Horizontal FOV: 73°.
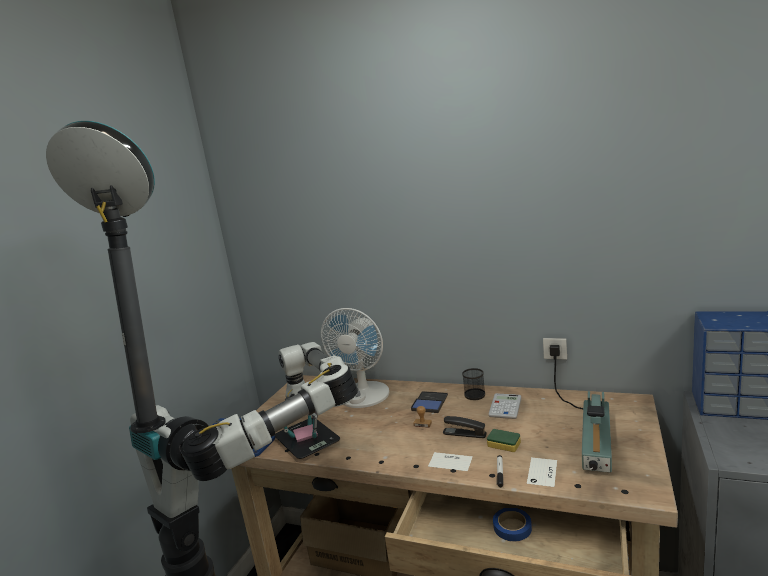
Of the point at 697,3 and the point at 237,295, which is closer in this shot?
the point at 697,3

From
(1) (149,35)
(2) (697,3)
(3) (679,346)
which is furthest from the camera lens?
(1) (149,35)

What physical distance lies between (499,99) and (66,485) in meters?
1.892

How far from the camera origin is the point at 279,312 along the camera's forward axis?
235.6cm

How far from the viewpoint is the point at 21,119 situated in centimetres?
152.7

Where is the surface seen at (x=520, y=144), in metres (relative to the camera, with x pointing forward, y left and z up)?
(1.764, -0.468, 0.492)

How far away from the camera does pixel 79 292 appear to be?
168.9 cm

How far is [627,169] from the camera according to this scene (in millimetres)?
1670

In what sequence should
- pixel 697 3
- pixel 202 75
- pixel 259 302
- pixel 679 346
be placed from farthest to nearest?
pixel 259 302 → pixel 202 75 → pixel 679 346 → pixel 697 3

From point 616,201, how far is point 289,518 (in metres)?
2.223

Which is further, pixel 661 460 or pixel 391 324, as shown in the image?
pixel 391 324

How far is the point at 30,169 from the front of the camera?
1.549m

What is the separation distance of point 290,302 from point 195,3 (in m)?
1.268

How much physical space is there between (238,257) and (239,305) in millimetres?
238

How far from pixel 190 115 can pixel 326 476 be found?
61.35 inches

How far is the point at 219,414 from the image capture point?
2.302 metres

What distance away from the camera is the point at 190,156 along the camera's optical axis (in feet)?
7.099

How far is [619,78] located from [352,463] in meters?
1.489

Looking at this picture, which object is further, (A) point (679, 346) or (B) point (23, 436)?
(A) point (679, 346)

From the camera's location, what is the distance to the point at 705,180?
5.254 feet

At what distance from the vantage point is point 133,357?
1352mm

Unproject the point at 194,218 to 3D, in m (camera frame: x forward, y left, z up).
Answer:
(2.179, 0.802, 0.294)

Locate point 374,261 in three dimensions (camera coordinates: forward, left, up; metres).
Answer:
(2.102, 0.039, 0.108)
